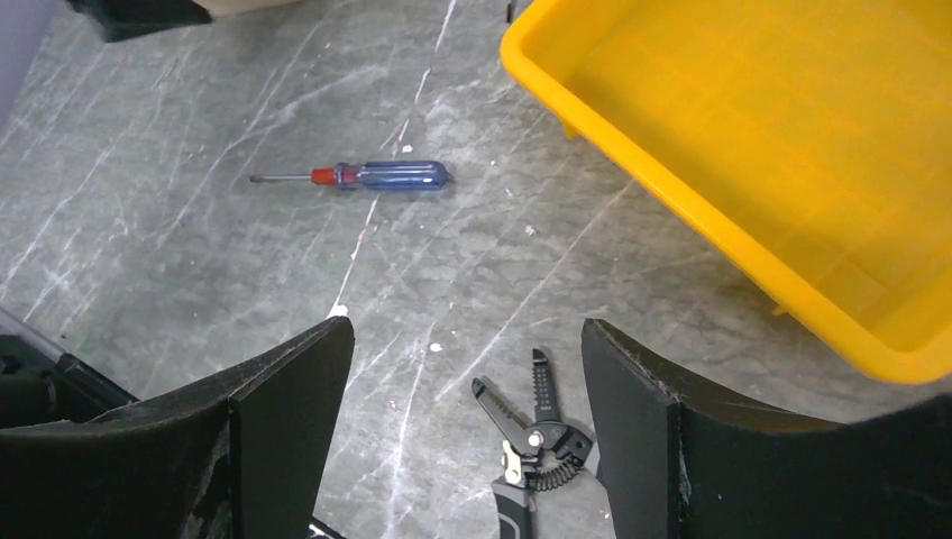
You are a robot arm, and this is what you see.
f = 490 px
[request] In the left-right direction, how far is the glossy yellow bin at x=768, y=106 from the fingers, in centimetres?
[reply] right: 16.4 cm
[request] How far are the pincers' tips from the little blue-handled screwdriver, in centimetres?
[reply] approx. 21.1 cm
[request] Test item: indicate whether the pliers is located left or right of the gripper.
[reply] right
